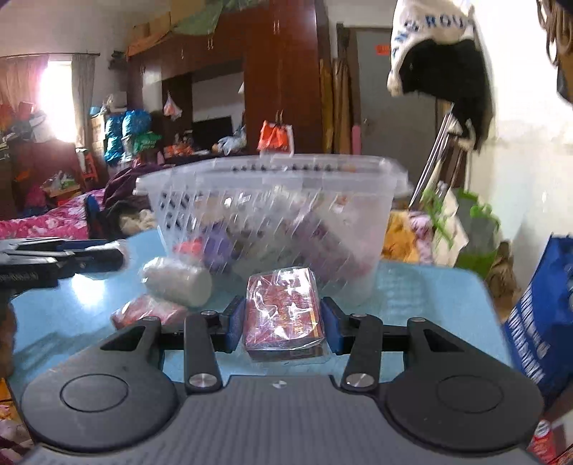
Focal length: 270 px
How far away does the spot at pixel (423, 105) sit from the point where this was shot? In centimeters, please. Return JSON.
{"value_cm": 209.4}
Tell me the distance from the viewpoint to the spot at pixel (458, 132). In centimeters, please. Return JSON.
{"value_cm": 101.0}
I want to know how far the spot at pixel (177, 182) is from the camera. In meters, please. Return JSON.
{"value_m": 0.232}
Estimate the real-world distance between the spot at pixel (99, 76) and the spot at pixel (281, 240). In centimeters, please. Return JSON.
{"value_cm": 420.9}
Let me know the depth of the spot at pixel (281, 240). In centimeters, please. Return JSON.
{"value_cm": 23.6}
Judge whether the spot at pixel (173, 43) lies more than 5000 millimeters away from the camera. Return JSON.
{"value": false}
